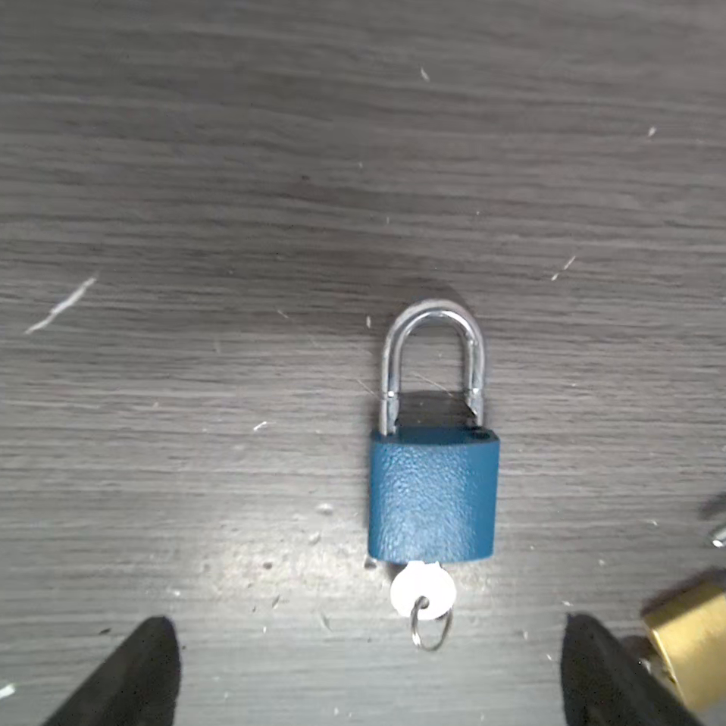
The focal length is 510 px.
The blue padlock at (x=433, y=465) is approximately 35 millimeters in width.
The vector from the blue padlock at (x=433, y=465) to the brass-coloured padlock at (x=696, y=633) has a length of 110 millimeters.
The z-distance from the camera to the brass-coloured padlock at (x=696, y=633) is 167 millimeters.
